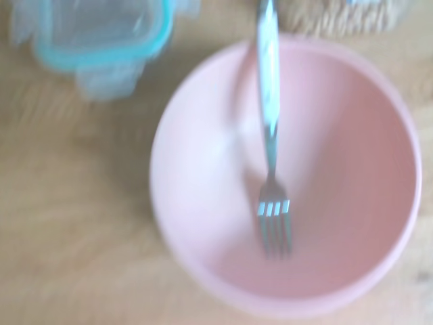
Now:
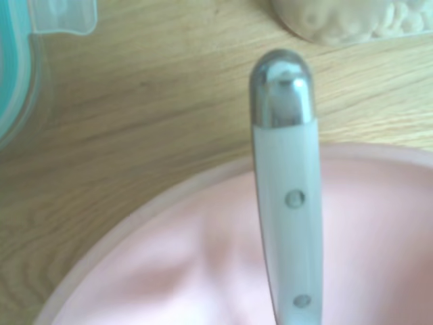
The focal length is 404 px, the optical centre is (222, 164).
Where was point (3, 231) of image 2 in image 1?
[134, 112]
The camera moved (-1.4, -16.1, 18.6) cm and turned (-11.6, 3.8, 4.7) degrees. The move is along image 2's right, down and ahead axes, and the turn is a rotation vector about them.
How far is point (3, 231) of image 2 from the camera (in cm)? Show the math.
In image 1: (134, 112)
Lens distortion: small
Corrected for the turn = (134, 112) rotated by (11.6, -3.8, -4.7) degrees = (93, 33)
Parallax in y = 33 − 231 = -198 px
Pixels from centre = 33 − 164 = -131 px
Depth = (focal length × move down − pixels from centre × move ahead) ÷ parallax = (404 × (-16.1) − (-131) × 18.6) ÷ (-198) = (-6504.4 − (-2436.6)) ÷ (-198) = -4067.8 ÷ (-198) = 20.5 cm
